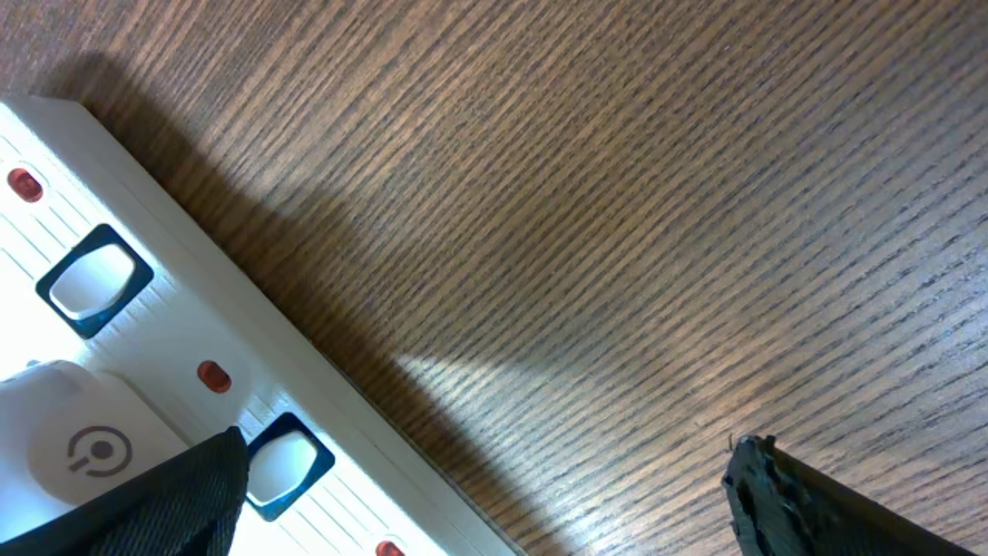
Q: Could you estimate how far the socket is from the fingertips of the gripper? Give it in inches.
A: Around 2.8 in, I'd say.
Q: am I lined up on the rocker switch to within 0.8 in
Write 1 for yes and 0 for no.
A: 0
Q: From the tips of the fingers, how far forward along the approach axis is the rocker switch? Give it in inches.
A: 0.3 in from the fingertips.
